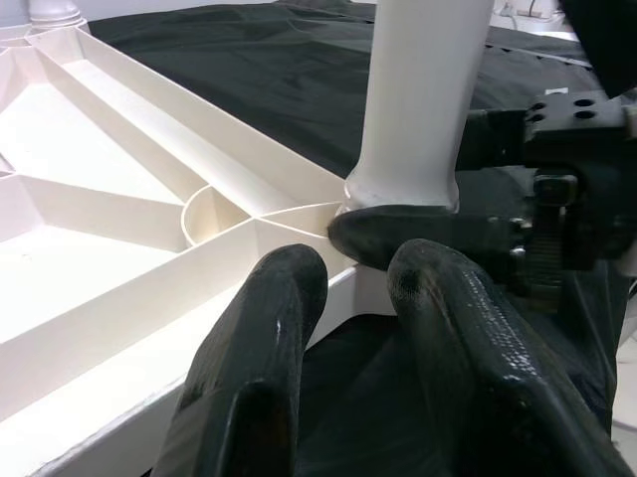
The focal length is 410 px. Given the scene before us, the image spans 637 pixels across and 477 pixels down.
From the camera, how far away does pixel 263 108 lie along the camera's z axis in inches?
13.60

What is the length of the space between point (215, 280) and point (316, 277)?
0.08 m

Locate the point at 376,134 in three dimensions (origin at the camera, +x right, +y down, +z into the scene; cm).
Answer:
(1.9, -3.4, 13.9)

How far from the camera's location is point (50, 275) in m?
0.18

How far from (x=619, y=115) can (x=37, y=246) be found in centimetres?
24.1

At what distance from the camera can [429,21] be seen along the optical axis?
11.3 centimetres

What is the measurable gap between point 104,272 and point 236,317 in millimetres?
142

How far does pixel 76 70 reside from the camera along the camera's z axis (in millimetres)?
366

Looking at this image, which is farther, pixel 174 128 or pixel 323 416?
pixel 174 128

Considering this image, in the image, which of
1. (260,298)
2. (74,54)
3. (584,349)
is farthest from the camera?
(74,54)

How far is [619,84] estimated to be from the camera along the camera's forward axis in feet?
0.34

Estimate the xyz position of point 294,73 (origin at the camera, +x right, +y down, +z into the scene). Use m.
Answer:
(-0.029, -0.170, 0.424)

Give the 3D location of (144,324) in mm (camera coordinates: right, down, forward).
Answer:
(-66, 34, 149)

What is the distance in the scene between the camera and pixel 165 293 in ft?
0.48

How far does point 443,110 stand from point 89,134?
26.1 cm

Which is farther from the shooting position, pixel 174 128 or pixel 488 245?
pixel 174 128

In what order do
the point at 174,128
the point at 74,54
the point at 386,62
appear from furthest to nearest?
the point at 74,54
the point at 174,128
the point at 386,62

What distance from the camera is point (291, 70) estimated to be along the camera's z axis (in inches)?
17.02

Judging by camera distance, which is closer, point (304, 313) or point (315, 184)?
point (304, 313)

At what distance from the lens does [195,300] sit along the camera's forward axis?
155 millimetres

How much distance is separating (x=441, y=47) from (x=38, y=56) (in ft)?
1.23

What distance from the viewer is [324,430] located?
13.4 cm

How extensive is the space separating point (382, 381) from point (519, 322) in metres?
0.10
